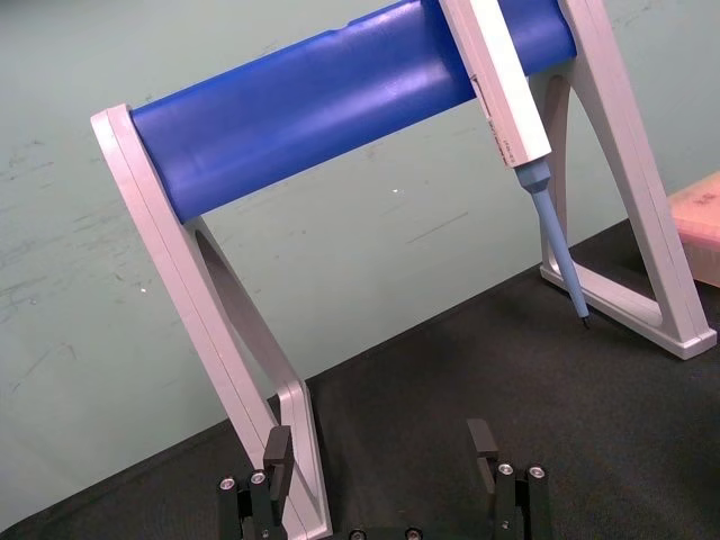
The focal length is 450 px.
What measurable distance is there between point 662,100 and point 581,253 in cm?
51.6

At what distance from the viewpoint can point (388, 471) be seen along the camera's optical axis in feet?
0.961

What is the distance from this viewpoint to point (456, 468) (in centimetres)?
27.3

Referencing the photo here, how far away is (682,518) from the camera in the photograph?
197 mm

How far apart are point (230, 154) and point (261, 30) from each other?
0.413 meters

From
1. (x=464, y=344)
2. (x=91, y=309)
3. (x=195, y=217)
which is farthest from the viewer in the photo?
(x=91, y=309)

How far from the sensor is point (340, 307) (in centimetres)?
70.4

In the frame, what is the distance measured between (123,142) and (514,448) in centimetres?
29.2

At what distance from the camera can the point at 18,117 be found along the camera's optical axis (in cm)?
55.7

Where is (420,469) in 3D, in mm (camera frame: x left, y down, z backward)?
(-36, 127, -283)

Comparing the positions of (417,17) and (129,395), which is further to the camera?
(129,395)

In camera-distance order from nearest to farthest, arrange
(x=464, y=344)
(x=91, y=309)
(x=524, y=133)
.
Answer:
(x=524, y=133), (x=464, y=344), (x=91, y=309)

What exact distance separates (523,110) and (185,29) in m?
0.515

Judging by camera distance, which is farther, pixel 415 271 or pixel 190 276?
pixel 415 271

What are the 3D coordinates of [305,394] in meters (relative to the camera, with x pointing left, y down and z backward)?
(0.050, 0.106, -0.381)

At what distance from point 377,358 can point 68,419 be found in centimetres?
55.3

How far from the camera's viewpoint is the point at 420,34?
26.9 cm

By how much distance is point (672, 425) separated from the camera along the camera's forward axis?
239 millimetres

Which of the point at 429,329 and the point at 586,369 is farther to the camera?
the point at 429,329

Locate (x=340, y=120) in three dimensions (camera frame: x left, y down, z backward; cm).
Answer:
(1.4, -8.9, -26.6)

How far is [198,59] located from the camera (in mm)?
582

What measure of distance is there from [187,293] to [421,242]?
1.581 ft

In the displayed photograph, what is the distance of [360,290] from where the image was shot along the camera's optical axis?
703 millimetres
